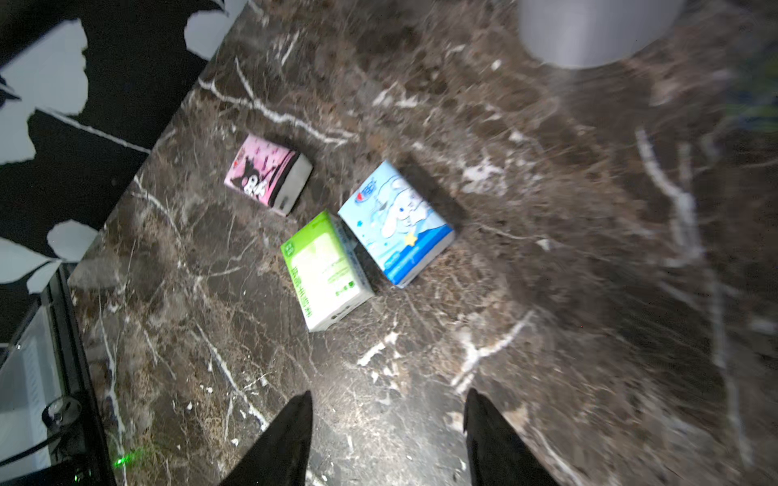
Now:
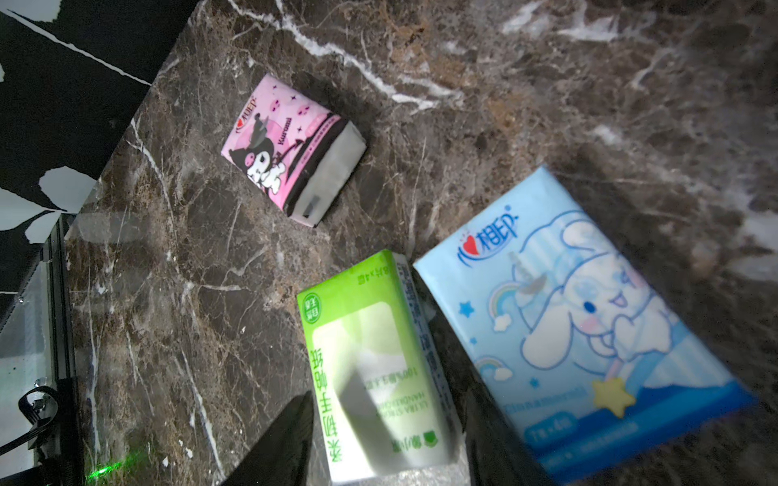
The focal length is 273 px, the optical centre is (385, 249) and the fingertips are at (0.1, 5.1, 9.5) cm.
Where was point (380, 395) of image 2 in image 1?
[327, 274]
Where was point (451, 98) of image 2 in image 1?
[353, 137]
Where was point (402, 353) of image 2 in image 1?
[336, 252]
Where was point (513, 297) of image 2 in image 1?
[376, 213]
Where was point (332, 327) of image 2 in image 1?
[301, 253]
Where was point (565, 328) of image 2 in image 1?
[394, 220]
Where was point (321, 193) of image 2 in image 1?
[289, 195]
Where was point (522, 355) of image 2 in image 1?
[380, 235]
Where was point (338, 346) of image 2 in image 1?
[305, 259]
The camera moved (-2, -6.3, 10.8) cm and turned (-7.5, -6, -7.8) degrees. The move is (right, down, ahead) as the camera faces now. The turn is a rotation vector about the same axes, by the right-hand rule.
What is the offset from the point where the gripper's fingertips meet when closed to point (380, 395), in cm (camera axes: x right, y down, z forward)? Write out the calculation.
Match in image 1: (327, 274)
Lens distortion: small
Corrected for the turn = (327, 274) rotated by (7.5, 6, 7.8) degrees = (356, 232)
Disparity in y = 232 - 395 = -163 px
Pixels from centre = 232 - 249 = -17 px
Depth = (focal length * move down - pixels from centre * move ahead) / disparity = (273 * (-6.3) - (-17) * 10.8) / (-163) = (-1719.9 - (-183.6)) / (-163) = -1536.3 / (-163) = 9.4 cm
Right of the camera ≈ -0.2 cm
Down from the camera ≈ 4.7 cm
From the fingertips = (right, down, depth) - fingertips = (-0.2, 4.7, 9.4) - (0.1, 5.1, 9.5) = (-0.3, -0.4, -0.1) cm
Would the fingertips close on that exact spot? yes
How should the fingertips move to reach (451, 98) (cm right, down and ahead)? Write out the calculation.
Match in image 1: (353, 137)
Lens distortion: small
Corrected for the turn = (353, 137) rotated by (7.5, 6, 7.8) degrees = (399, 92)
Disparity in x = 399 - 451 = -52 px
Pixels from centre = 399 - 385 = 14 px
Depth = (focal length * move right - pixels from centre * move ahead) / disparity = (273 * (-2) - 14 * 10.8) / (-52) = (-546 - 151.2) / (-52) = -697.2 / (-52) = 13.4 cm
Right of the camera ≈ 3.2 cm
Down from the camera ≈ -6.9 cm
From the fingertips = (right, down, depth) - fingertips = (3.2, -6.9, 13.4) - (0.1, 5.1, 9.5) = (3.1, -12.0, 3.9) cm
Would the fingertips close on that exact spot? no
